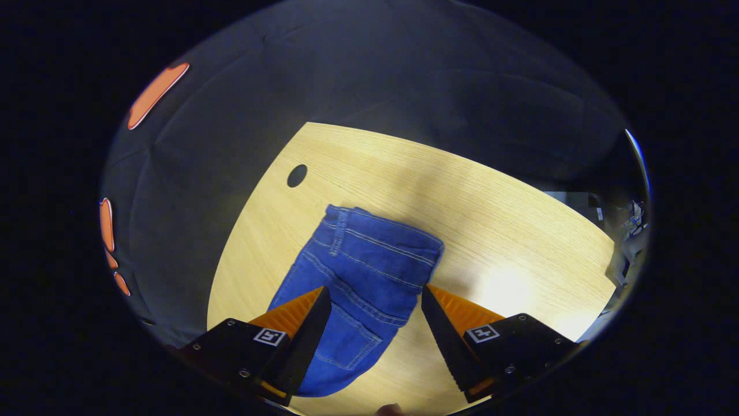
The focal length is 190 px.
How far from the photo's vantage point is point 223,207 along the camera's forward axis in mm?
359

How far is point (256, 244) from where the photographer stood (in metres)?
0.336

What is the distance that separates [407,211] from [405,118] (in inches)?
17.14

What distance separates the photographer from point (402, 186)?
9.50 inches

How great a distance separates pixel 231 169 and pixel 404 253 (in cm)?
42.4

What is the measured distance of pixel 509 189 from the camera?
0.179 meters

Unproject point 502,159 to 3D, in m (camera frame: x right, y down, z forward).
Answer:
(0.516, -0.242, 0.568)

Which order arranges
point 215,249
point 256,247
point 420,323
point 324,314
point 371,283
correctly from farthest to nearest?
point 215,249, point 256,247, point 371,283, point 420,323, point 324,314

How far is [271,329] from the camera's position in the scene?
0.071 meters

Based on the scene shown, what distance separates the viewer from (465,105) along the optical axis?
17.47 inches

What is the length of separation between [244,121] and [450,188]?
429 mm

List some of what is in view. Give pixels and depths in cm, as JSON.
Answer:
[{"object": "blue jeans", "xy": [357, 277], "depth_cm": 20.4}, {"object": "wooden table", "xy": [490, 208], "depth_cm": 18.3}]

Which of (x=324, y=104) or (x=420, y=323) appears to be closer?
(x=420, y=323)

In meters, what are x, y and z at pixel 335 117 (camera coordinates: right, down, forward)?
(-0.104, -0.311, 0.454)

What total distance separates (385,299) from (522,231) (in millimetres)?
176

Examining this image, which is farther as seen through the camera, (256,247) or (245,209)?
(245,209)

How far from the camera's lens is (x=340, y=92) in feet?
1.290

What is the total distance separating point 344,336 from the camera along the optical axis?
6.92 inches
